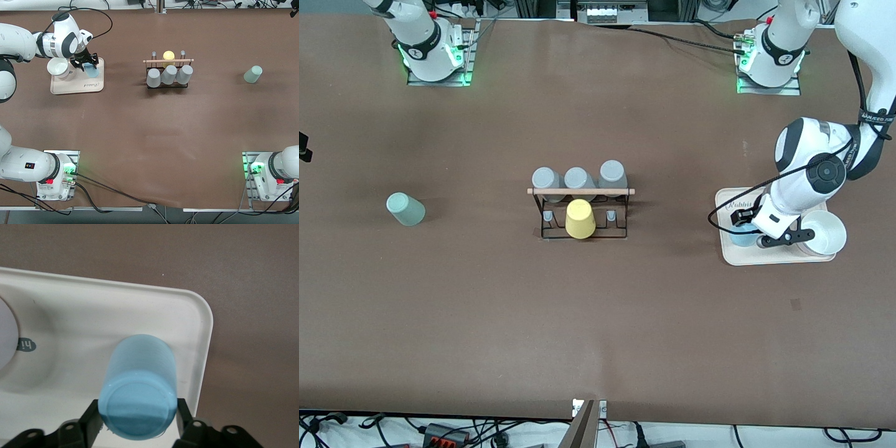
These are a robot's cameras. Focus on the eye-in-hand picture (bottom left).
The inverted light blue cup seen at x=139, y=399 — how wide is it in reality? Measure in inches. 2.2 inches.
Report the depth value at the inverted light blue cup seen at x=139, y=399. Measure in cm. 12.7 centimeters.
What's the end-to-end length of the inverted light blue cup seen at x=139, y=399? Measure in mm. 97 millimeters.
